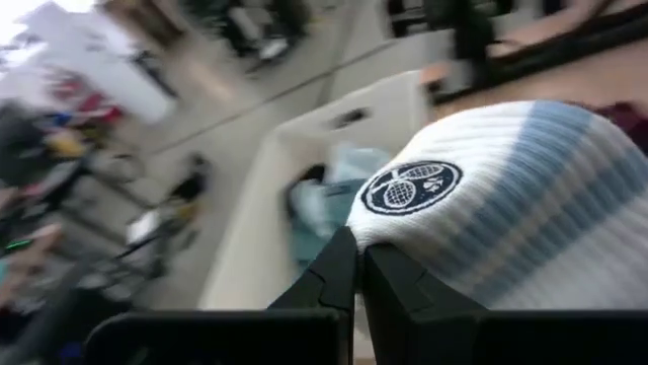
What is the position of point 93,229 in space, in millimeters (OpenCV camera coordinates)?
(-1752, 330, 2440)

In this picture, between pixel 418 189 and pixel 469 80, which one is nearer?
pixel 418 189

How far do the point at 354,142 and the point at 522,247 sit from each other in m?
0.519

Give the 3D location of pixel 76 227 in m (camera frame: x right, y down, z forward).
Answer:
(-1.833, 0.307, 2.376)

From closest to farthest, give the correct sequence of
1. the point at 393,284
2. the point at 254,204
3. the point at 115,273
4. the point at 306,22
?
the point at 393,284, the point at 254,204, the point at 115,273, the point at 306,22

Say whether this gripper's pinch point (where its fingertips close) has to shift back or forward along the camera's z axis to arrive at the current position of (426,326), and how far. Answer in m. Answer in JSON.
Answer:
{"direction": "back", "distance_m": 0.057}

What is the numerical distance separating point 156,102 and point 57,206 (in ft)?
7.648

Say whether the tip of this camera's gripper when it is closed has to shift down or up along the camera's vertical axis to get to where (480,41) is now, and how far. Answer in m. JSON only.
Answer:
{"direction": "up", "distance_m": 0.295}

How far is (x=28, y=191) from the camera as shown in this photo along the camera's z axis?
2145 millimetres

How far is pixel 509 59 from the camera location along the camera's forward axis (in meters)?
0.684

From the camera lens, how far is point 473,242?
3.79 inches

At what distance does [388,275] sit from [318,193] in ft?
1.413

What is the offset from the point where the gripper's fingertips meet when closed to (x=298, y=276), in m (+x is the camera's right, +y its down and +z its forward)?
(-0.058, 0.132, 0.439)

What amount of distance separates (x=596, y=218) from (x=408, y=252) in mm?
60

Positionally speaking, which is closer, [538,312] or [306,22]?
[538,312]

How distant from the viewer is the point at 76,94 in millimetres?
3628

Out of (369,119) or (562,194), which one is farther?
(369,119)

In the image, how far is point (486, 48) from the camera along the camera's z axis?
0.638m

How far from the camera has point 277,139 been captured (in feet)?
2.153

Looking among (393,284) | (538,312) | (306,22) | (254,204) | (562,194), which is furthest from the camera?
(306,22)

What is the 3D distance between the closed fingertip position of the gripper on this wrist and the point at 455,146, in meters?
0.048

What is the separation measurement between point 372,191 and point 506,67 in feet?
2.327

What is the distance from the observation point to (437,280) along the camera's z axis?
70 mm

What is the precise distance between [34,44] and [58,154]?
2.075 metres

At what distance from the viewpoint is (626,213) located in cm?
9.7

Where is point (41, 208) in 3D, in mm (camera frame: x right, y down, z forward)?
(-1929, 153, 2188)

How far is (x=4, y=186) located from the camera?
2064 millimetres
